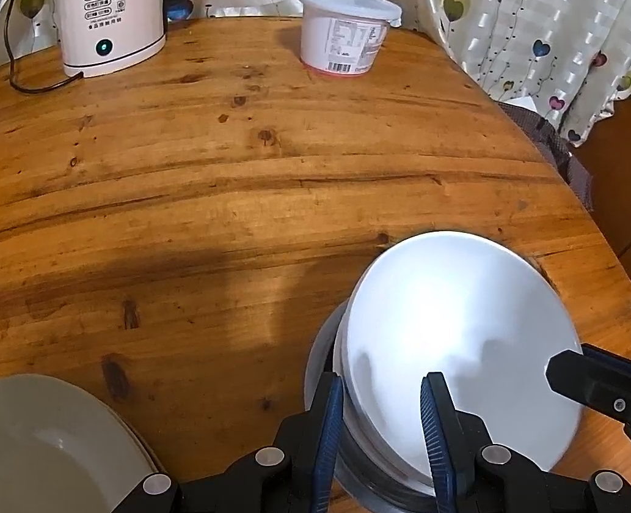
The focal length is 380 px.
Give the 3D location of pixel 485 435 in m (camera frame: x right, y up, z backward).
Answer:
(0.041, -0.044, -0.078)

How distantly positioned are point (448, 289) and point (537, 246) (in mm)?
184

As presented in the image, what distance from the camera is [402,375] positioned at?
139mm

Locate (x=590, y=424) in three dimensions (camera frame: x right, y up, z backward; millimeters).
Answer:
(189, -116, -190)

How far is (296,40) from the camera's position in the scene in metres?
0.464

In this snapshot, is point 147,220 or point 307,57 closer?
point 147,220

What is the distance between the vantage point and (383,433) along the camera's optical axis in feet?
0.372

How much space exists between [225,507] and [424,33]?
2.402 ft

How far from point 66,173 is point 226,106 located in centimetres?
16.2

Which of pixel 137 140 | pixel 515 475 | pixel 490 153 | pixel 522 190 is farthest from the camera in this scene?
pixel 490 153

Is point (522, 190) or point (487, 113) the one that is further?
point (487, 113)

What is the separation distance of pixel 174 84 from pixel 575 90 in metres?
0.905

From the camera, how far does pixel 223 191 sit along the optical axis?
268 mm

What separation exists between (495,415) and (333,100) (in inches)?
13.07

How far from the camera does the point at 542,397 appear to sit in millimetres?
133

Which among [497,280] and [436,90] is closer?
[497,280]

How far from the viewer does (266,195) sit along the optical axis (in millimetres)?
272

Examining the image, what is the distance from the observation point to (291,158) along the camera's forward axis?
0.301 metres

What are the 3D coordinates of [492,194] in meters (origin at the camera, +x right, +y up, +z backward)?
(0.160, 0.060, -0.315)

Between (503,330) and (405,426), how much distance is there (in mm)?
70

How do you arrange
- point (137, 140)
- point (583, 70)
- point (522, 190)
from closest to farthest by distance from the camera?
point (137, 140) < point (522, 190) < point (583, 70)

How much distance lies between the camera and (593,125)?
0.787 m

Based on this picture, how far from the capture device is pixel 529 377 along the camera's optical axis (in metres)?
0.141
